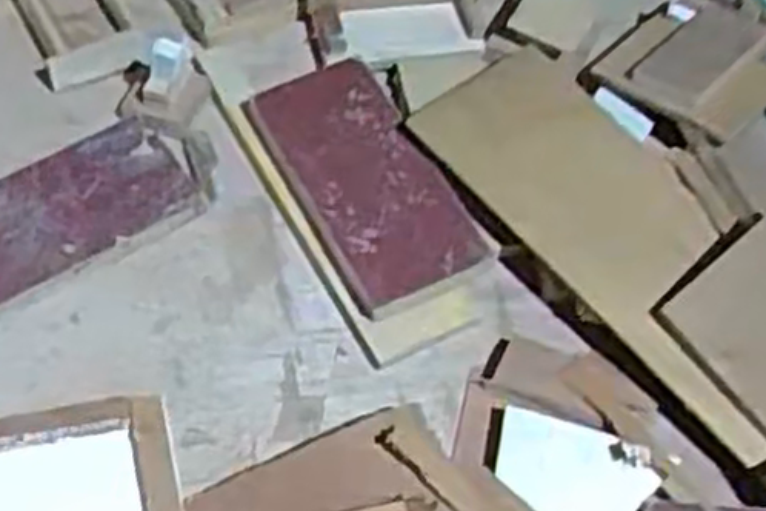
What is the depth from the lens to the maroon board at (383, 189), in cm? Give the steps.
Opposite edges: (303, 74), (431, 288)
Physical size across the line of sight ≈ 17.0 cm
Size in the image = √((431 - 303)² + (288 - 74)²) = 249 px
Focal length ≈ 1090 px
Depth = focal length · physical size / size in the image = 1090 · 17.0 / 249 = 74.4 cm
